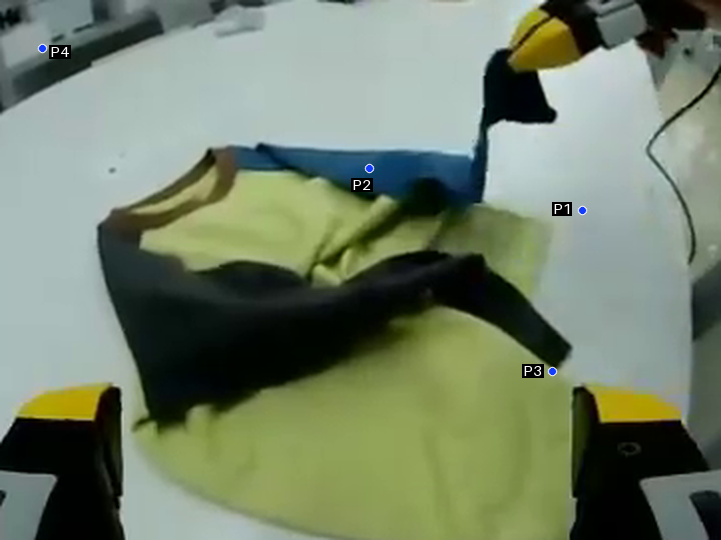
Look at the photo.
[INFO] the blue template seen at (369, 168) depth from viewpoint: 35.2 cm.
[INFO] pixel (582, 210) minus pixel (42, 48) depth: -101.4 cm.
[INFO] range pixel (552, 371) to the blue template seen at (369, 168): 22.0 cm.
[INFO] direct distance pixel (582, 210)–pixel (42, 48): 219.6 cm.
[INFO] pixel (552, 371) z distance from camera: 23.2 cm.
